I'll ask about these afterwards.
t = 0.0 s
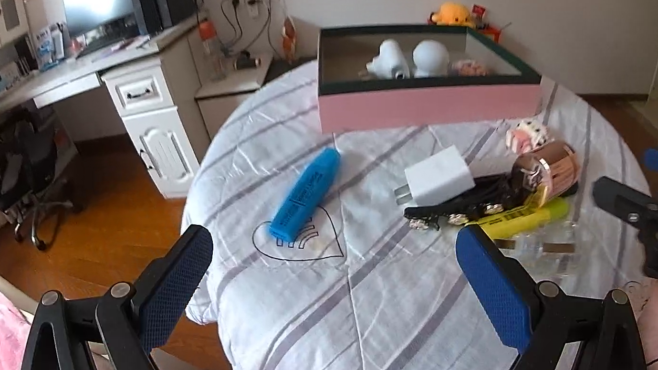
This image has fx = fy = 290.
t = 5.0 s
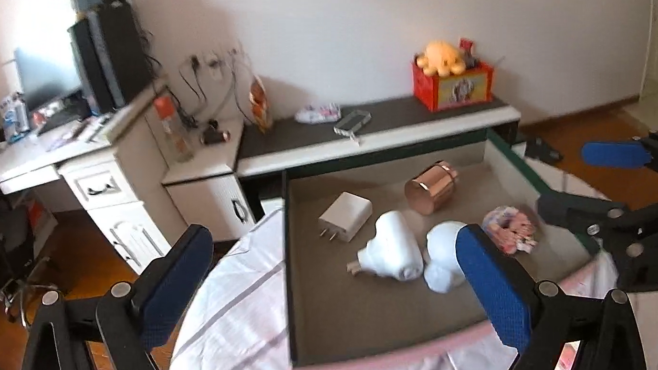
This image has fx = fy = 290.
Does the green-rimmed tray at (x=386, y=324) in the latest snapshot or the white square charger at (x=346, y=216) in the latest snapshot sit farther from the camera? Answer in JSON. {"value": "white square charger"}
